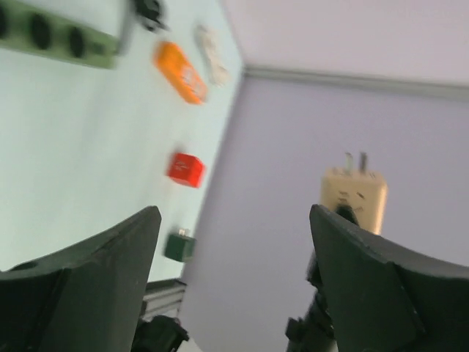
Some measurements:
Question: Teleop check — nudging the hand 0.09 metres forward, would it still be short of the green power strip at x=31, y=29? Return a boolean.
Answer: true

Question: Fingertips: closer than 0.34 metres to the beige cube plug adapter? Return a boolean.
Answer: true

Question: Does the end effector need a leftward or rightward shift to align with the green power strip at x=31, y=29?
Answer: left

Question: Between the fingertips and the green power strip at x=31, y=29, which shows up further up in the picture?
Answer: the green power strip at x=31, y=29

